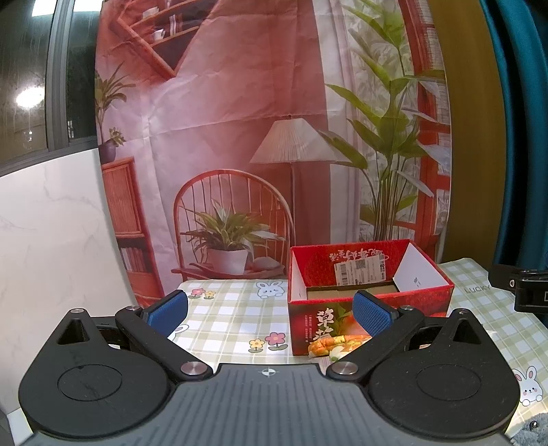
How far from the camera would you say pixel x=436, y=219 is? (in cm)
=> Roughly 65.8 centimetres from the viewpoint.
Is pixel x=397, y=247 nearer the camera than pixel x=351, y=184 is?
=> Yes
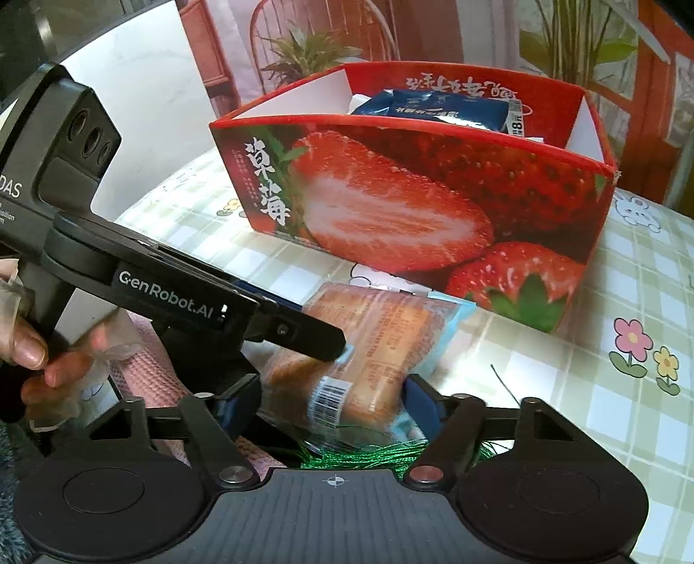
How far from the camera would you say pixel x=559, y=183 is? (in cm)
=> Roughly 11.9 centimetres from the viewpoint.
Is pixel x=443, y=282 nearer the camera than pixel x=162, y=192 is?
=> Yes
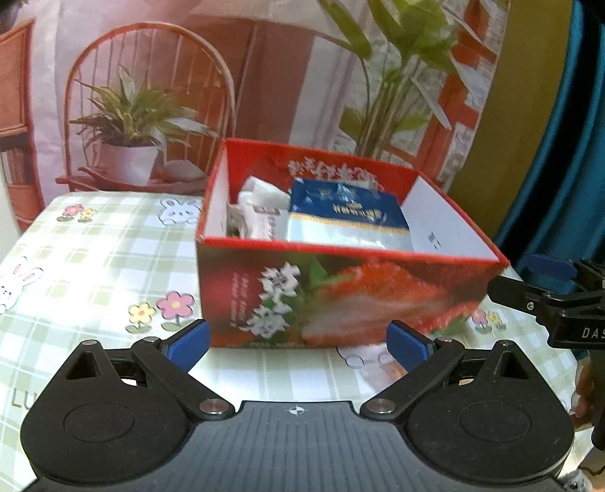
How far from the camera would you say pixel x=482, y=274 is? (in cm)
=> Roughly 24.7 centimetres from the viewpoint.
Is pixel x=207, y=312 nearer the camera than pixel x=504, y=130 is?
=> Yes
